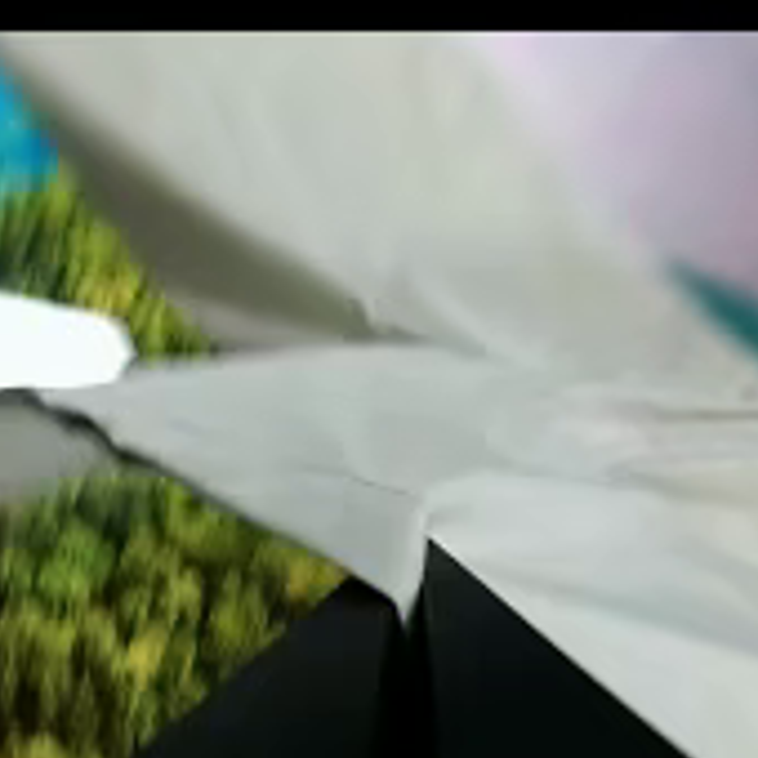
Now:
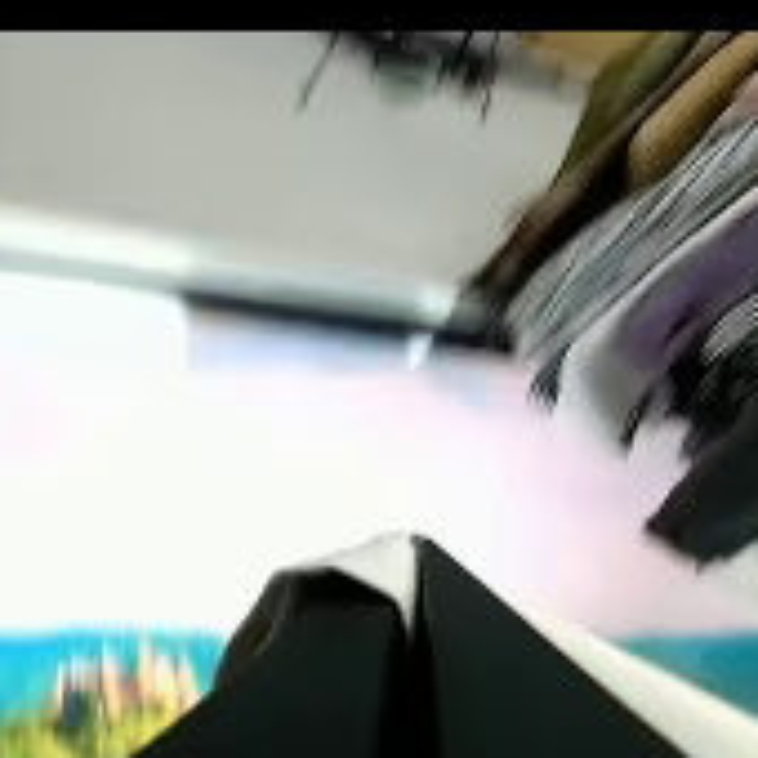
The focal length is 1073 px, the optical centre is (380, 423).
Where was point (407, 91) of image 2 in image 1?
out of view
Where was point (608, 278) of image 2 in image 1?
out of view
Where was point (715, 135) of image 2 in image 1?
out of view
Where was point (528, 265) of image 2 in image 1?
out of view
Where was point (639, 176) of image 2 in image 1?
out of view
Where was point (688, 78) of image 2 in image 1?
out of view
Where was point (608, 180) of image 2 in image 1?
out of view
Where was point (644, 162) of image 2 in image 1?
out of view
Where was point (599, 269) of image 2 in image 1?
out of view
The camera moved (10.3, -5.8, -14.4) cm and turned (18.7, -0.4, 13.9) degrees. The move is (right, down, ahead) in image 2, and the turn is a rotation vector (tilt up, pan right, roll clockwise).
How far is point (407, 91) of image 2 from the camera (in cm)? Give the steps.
Match in image 1: out of view, so can't triangulate
Depth ≈ 384.2 cm
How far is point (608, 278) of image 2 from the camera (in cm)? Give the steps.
Match in image 1: out of view, so can't triangulate
Depth ≈ 126.1 cm
